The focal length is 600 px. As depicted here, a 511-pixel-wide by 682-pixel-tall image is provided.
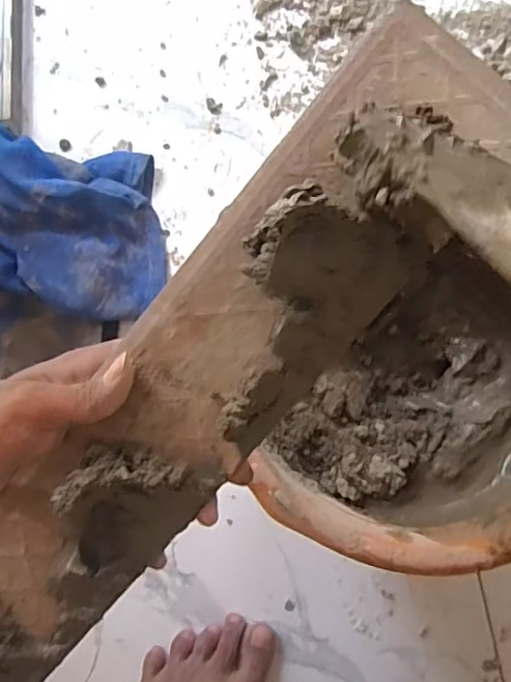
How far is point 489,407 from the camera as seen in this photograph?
0.442m

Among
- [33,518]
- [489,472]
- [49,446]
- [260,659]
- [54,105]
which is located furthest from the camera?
[54,105]

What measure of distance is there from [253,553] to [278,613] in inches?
2.09

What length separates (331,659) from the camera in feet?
1.729

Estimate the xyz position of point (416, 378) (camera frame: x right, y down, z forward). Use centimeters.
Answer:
(12.0, 2.9, 47.1)

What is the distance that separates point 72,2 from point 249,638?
629mm

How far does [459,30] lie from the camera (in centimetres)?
56.7

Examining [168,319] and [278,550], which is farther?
[278,550]

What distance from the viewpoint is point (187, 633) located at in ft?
1.734

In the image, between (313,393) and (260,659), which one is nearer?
(313,393)

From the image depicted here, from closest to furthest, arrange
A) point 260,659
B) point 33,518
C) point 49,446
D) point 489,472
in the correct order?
point 49,446 → point 33,518 → point 489,472 → point 260,659

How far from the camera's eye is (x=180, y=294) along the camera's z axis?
30.0 centimetres

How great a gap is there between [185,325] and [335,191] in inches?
3.85

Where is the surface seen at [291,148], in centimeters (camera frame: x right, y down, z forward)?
(1.6, -9.0, 28.3)

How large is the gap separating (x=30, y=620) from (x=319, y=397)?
0.775ft

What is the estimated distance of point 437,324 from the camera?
470 millimetres

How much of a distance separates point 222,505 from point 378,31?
40.3 cm

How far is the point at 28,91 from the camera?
596 millimetres

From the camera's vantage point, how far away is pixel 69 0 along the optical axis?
59.1 centimetres

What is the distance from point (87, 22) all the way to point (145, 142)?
5.60 inches

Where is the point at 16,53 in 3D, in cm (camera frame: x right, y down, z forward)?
(-24.0, -28.8, 57.8)

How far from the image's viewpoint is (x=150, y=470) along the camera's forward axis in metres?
0.296

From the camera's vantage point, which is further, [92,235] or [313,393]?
[92,235]
